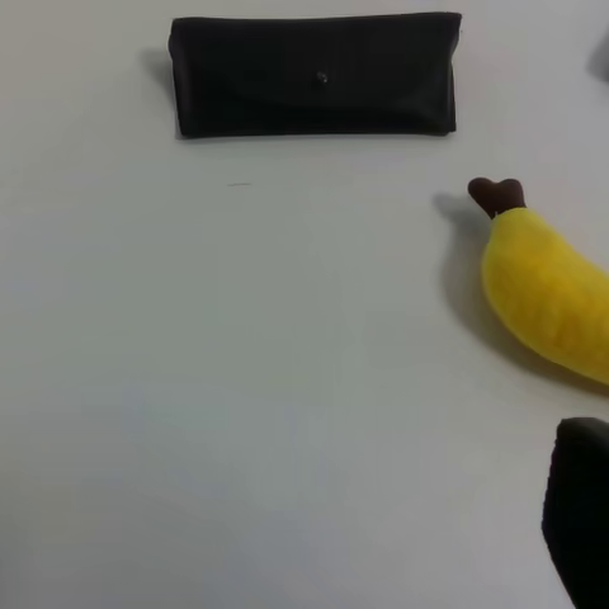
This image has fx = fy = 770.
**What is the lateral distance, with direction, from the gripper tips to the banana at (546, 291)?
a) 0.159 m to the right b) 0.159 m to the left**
a)

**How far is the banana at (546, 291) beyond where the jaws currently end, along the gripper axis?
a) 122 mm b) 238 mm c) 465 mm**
b)

